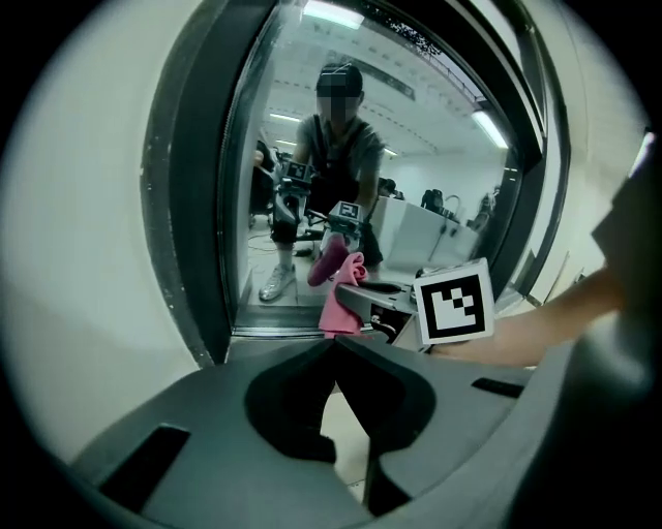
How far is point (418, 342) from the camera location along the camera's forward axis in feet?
0.44

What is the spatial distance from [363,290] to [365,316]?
0.03 m

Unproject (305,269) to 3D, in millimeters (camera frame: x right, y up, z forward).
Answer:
(-173, -37, 947)

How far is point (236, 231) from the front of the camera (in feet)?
1.00

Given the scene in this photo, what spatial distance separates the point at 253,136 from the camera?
1.076 feet

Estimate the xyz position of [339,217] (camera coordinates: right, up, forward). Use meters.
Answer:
(0.016, 0.119, 0.395)

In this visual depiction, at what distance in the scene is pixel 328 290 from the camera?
2.617 ft

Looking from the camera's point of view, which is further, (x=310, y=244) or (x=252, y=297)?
(x=310, y=244)

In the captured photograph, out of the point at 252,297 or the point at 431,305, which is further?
the point at 252,297

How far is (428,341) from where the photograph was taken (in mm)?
121

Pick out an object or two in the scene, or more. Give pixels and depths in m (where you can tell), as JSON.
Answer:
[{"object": "glass", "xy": [301, 135]}, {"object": "cloth", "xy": [336, 314], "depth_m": 0.229}]

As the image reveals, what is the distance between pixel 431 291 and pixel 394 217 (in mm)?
1185

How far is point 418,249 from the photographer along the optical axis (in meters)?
1.28

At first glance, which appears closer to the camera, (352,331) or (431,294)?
(431,294)

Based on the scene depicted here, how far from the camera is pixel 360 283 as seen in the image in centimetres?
23.6

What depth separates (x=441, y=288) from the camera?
116 millimetres

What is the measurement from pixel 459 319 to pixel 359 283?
14.6 cm

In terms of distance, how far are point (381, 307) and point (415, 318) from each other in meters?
0.05
